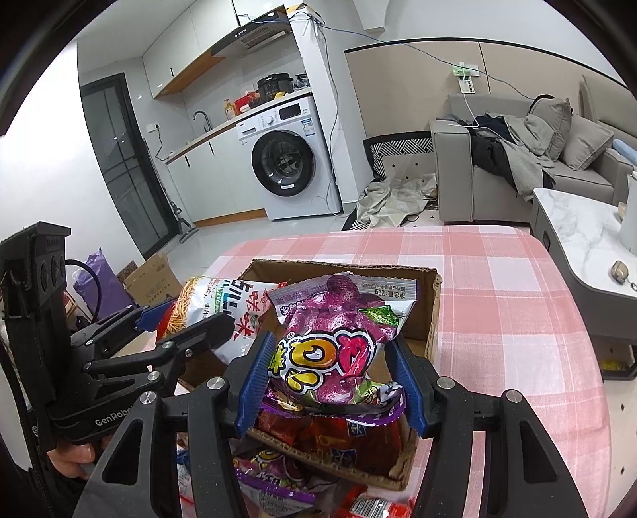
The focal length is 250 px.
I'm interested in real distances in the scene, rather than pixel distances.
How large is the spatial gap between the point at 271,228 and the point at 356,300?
1980mm

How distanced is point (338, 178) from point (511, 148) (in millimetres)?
1169

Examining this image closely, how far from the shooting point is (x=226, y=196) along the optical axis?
2.25m

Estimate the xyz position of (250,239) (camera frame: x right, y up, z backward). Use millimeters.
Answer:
(-652, 310, -1948)

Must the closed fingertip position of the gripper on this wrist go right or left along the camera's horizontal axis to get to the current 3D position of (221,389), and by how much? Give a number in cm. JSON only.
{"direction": "left", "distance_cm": 3.7}

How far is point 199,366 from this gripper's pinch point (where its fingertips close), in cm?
14.4

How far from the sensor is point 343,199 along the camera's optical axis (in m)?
1.73

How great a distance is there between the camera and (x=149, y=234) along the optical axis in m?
2.33

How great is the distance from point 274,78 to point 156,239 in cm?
224.5

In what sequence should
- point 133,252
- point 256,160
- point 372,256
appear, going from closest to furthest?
point 372,256
point 133,252
point 256,160

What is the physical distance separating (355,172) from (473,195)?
0.84 metres

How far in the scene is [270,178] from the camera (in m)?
1.74

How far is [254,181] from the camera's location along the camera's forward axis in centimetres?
199.7

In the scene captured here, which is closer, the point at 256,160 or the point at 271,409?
the point at 271,409

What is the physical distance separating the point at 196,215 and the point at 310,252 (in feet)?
9.28

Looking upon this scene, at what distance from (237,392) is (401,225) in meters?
1.50

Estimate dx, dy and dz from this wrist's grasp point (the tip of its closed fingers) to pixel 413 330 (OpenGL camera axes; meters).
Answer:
(0.084, -0.018, -0.103)

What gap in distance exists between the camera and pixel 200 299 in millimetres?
176

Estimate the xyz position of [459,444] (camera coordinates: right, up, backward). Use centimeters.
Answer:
(3.4, -4.4, -4.6)

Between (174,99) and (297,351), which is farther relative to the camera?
(174,99)

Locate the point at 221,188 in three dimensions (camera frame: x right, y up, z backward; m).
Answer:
(-1.083, 0.897, -2.202)

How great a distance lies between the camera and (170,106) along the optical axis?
2075 millimetres

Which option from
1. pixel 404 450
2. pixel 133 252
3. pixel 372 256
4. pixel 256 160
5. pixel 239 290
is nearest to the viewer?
pixel 404 450

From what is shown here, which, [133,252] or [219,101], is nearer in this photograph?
[133,252]

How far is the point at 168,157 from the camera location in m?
2.23

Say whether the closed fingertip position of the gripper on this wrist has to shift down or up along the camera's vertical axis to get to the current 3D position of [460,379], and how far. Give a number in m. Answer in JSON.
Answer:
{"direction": "down", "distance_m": 0.065}

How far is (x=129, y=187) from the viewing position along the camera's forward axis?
6.427 feet
